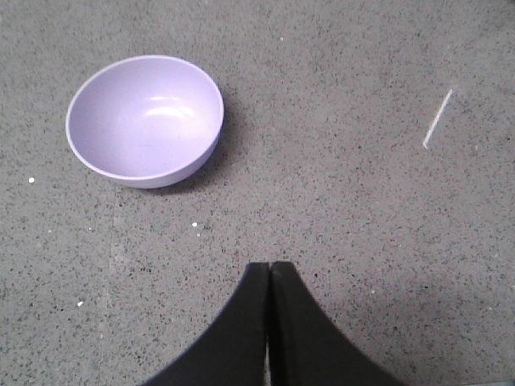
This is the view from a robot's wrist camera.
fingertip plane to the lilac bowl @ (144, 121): 31.1 cm
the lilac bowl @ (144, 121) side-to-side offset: Left by 12.1 cm
